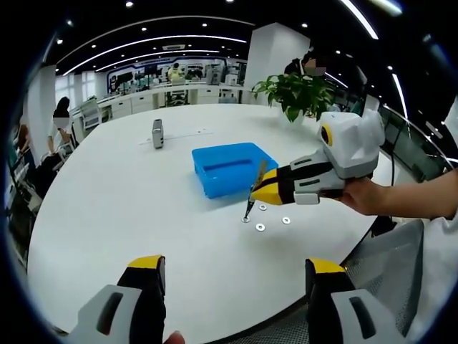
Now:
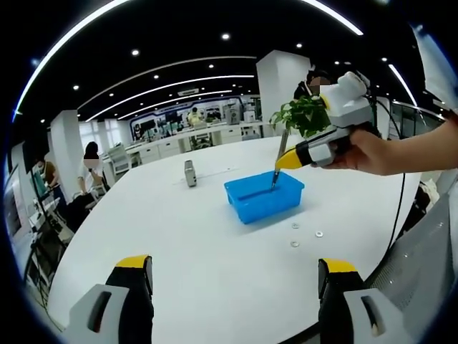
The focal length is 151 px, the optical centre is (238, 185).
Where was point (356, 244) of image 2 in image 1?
[321, 237]
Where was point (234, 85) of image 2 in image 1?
[223, 47]
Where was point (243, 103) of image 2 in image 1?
[228, 66]
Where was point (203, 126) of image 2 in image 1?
[181, 83]
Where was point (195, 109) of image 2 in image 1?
[176, 64]
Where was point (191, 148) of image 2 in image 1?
[165, 104]
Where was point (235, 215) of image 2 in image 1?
[200, 187]
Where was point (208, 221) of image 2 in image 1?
[171, 191]
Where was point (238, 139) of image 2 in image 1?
[214, 101]
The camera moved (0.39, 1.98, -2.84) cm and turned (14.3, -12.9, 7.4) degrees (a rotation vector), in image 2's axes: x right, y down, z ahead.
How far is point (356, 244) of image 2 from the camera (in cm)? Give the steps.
Match in image 1: (321, 237)
Lens distortion: too large to triangulate
Depth ≈ 20.7 cm
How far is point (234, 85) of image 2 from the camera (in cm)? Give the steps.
Match in image 1: (223, 47)
Lens distortion: too large to triangulate
Depth ≈ 475.4 cm
